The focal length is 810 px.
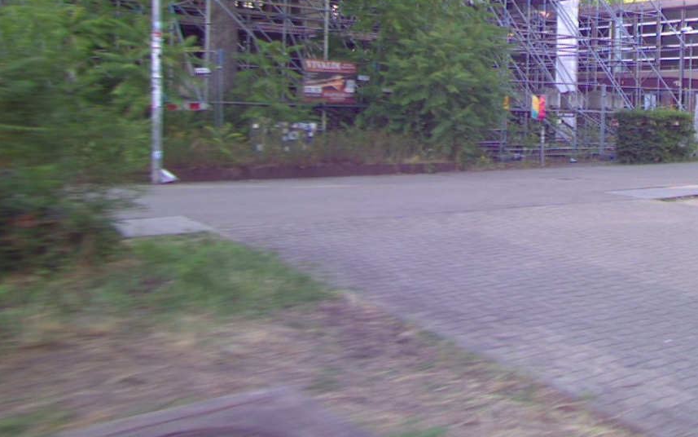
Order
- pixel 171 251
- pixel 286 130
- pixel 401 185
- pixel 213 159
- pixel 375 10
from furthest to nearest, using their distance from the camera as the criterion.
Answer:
pixel 375 10 → pixel 286 130 → pixel 213 159 → pixel 401 185 → pixel 171 251

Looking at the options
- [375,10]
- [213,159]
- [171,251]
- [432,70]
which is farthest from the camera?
[375,10]

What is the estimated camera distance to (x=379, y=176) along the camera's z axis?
1408cm

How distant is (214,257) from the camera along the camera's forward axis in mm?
7314

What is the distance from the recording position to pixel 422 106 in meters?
16.3

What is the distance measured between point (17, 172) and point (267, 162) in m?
8.16

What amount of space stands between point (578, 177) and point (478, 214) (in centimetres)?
543

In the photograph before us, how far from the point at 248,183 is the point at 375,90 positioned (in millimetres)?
5364

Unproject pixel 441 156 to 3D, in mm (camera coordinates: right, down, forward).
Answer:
(1839, -1175, 16049)

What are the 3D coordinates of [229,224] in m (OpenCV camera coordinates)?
(-1.20, 0.04, 8.89)

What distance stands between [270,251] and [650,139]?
14385 mm

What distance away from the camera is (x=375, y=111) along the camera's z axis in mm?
17044

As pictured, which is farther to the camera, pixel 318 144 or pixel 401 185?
pixel 318 144

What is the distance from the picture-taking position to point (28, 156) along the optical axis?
21.6 feet

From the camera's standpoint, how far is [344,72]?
674 inches

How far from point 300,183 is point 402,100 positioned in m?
4.04

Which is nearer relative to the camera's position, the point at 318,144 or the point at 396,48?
the point at 318,144

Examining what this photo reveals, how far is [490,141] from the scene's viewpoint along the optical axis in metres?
22.9

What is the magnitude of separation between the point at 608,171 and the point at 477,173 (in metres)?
2.89

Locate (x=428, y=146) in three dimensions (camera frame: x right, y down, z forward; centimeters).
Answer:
(154, -134, 1578)

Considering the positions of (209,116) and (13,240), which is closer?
(13,240)

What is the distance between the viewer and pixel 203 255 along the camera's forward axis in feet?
23.9

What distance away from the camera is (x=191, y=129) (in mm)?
13778
